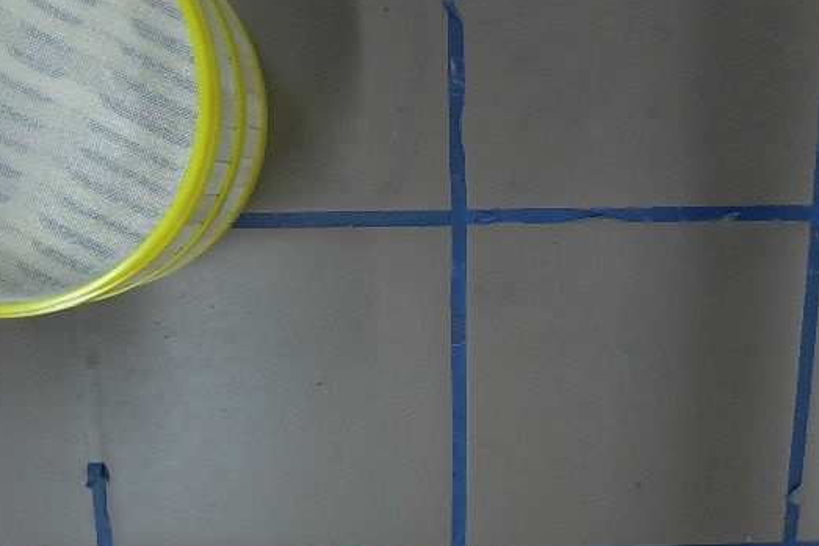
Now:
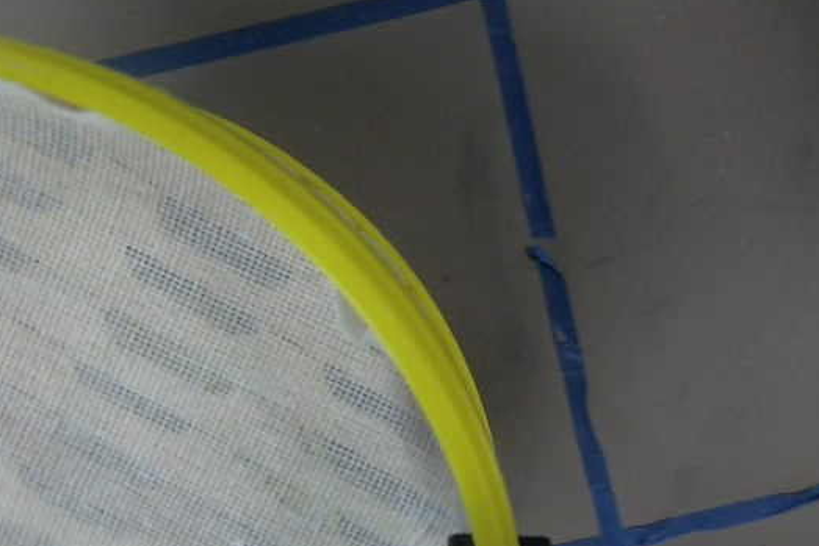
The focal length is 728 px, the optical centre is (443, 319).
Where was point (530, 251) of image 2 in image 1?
[443, 2]
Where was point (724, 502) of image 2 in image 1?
[537, 206]
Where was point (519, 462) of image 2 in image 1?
[408, 148]
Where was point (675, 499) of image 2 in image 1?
[506, 197]
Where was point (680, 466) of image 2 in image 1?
[513, 175]
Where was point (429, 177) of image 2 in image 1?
out of view
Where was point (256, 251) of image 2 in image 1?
out of view
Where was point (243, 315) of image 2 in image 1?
out of view
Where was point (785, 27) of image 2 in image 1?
out of view
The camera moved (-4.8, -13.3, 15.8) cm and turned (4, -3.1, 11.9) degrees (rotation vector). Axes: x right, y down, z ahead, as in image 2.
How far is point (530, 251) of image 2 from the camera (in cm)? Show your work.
Same point in image 1: (443, 2)
Lens distortion: small
With the camera's turn undone = (443, 2) rotated by (-4, 3.1, -11.9) degrees = (423, 63)
Shift in y = 63 - 251 = -188 px
Pixels from centre = 63 - 319 = -256 px
Depth = (focal length * move down - pixels from centre * move ahead) / shift = (728 * (-13.3) - (-256) * 15.8) / (-188) = (-9682.4 - (-4044.8)) / (-188) = -5637.6 / (-188) = 30.0 cm
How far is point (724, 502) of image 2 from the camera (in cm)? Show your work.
Same point in image 1: (537, 206)
Lens distortion: small
With the camera's turn undone = (537, 206) rotated by (-4, 3.1, -11.9) degrees = (556, 236)
Shift in y = 236 - 502 = -266 px
Pixels from centre = 236 - 319 = -83 px
Depth = (focal length * move down - pixels from centre * move ahead) / shift = (728 * (-13.3) - (-83) * 15.8) / (-266) = (-9682.4 - (-1311.4)) / (-266) = -8371 / (-266) = 31.5 cm
